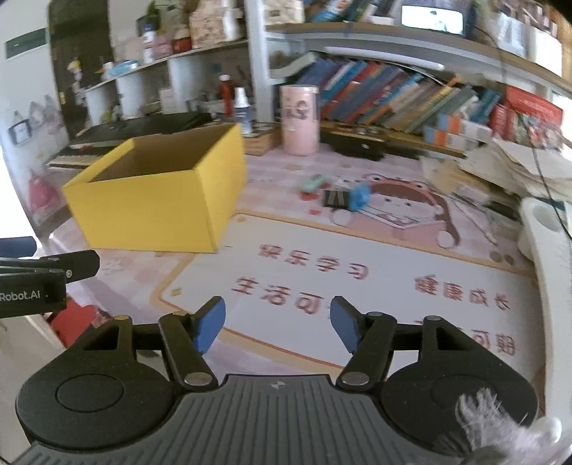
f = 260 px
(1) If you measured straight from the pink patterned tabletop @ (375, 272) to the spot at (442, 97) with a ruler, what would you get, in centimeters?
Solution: Approximately 55.9 cm.
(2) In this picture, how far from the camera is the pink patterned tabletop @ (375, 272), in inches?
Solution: I'd estimate 11.8 in.
